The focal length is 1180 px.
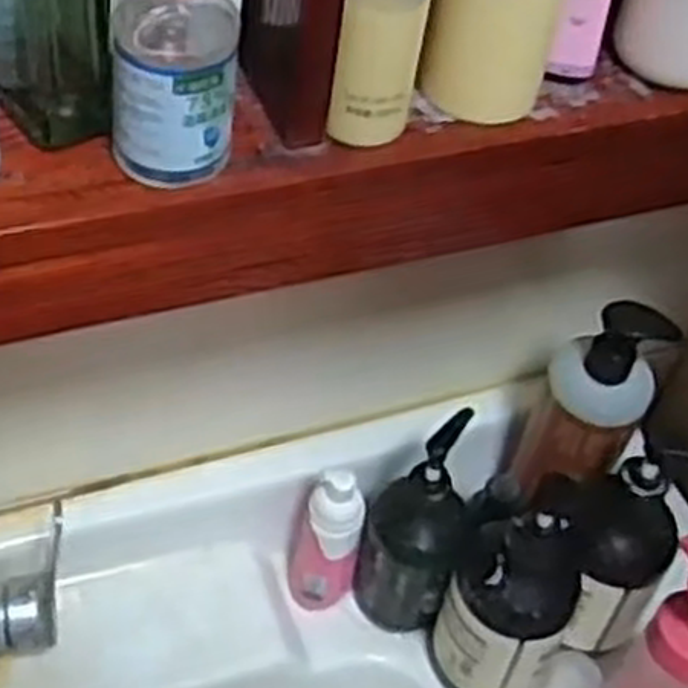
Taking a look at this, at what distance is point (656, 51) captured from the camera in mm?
507

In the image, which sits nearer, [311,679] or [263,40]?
[263,40]

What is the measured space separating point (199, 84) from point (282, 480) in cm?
45.0

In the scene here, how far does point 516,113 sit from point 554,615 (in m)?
0.326

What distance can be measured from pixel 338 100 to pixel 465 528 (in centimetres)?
35.7

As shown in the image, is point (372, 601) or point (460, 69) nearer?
point (460, 69)

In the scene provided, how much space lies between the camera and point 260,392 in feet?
2.779

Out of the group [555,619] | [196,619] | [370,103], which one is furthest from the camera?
[196,619]

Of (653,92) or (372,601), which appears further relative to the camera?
(372,601)

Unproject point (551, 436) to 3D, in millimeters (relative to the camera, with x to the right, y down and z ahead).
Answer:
(129, 57, 757)

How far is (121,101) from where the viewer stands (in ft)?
1.368

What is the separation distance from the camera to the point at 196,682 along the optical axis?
76.0cm

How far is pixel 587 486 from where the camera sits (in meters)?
0.760

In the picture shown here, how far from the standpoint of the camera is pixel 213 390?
826 millimetres

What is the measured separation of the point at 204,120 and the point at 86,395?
0.382 meters

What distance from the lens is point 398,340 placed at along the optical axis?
0.884m

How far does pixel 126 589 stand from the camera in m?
0.763

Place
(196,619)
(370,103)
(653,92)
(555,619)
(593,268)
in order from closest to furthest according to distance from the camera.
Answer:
(370,103), (653,92), (555,619), (196,619), (593,268)

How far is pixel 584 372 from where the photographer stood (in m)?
0.736

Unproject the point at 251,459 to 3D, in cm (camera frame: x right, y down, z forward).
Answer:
(-6.4, 7.8, 81.2)

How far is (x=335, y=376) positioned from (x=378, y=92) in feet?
1.448

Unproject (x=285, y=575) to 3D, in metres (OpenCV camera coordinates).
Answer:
(-0.041, 0.156, 0.817)

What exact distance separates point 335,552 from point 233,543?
0.076 metres
